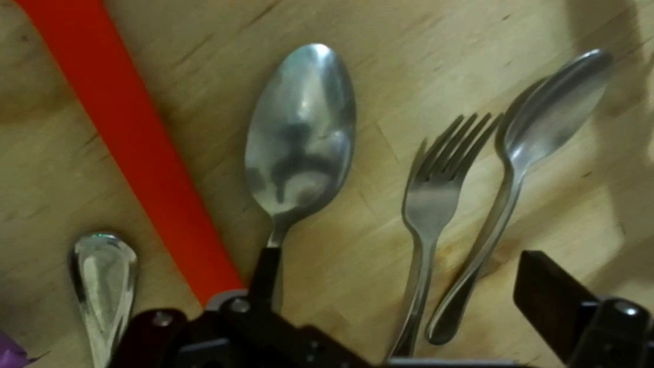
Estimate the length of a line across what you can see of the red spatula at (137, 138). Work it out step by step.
Physical size ≈ 1.9 cm
Edges: (112, 154), (162, 123)
Size in the image = sqrt((162 - 112)^2 + (154 - 123)^2) = 59 px
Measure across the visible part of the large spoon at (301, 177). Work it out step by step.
Physical size ≈ 3.7 cm
Edges: (245, 168), (342, 184)
Size in the image = sqrt((342 - 245)^2 + (184 - 168)^2) = 98 px
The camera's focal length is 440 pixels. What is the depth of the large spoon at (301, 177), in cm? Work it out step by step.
Distance from the camera = focal length * physical size / size in the image = 440 * 3.7 / 98 = 16.6 cm
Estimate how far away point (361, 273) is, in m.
0.21
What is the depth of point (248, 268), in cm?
19.5
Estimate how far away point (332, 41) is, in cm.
15.4
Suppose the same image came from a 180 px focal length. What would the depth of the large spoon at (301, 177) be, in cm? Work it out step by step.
Distance from the camera = focal length * physical size / size in the image = 180 * 3.7 / 98 = 6.8 cm
